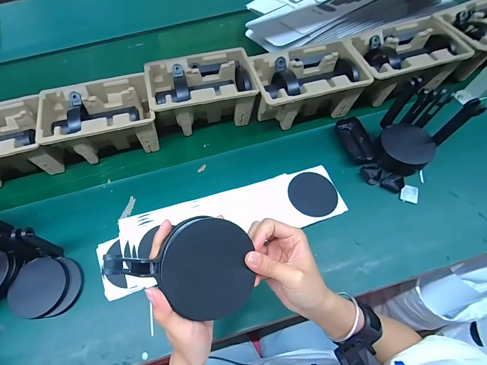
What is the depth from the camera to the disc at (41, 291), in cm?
46.1
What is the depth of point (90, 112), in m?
0.52
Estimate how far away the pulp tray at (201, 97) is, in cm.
59.7
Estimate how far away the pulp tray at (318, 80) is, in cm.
58.5
